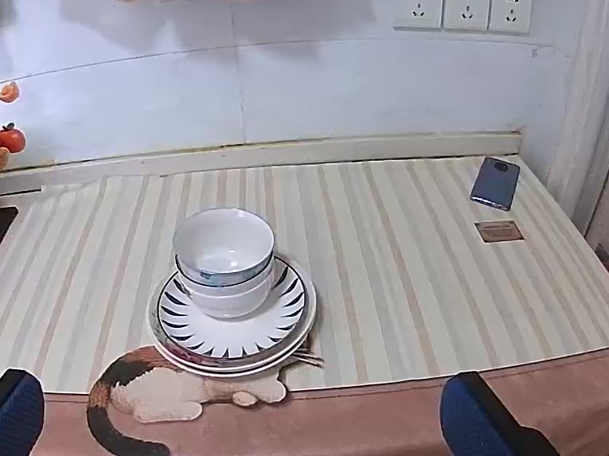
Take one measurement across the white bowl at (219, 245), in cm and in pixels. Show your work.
Real size ~ 11.0 cm
Edge pixels: (174, 253), (274, 239)
Size in pixels = sqrt((274 - 174)**2 + (253 - 239)**2) = 101 px
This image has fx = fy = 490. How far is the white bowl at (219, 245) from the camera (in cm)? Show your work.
Distance from the camera = focal length * real size / size in pixels = 490 * 11.0 / 101 = 53.4 cm
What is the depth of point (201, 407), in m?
0.500
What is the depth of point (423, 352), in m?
0.529
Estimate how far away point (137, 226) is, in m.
0.759
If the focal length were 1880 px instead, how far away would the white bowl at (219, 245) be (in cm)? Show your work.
Distance from the camera = focal length * real size / size in pixels = 1880 * 11.0 / 101 = 204.8 cm
